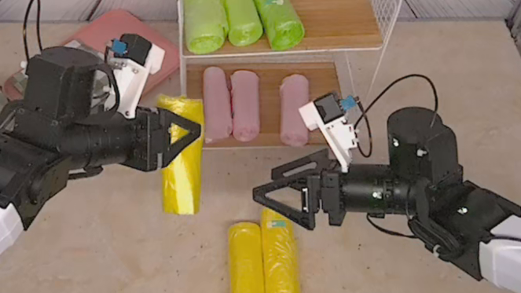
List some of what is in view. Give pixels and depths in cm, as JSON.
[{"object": "bright green bag roll", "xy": [284, 31], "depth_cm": 83.8}, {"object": "green bag roll", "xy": [244, 27], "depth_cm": 83.9}, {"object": "yellow bag roll", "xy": [247, 269], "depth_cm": 85.6}]
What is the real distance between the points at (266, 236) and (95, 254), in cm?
26.7
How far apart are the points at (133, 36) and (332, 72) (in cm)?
59.1
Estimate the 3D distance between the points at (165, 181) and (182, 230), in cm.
26.5
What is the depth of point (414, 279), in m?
0.890
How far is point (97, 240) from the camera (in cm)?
93.1
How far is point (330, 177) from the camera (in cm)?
66.6
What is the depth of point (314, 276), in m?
0.892
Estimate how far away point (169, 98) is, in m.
0.700
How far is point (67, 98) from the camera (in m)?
0.567
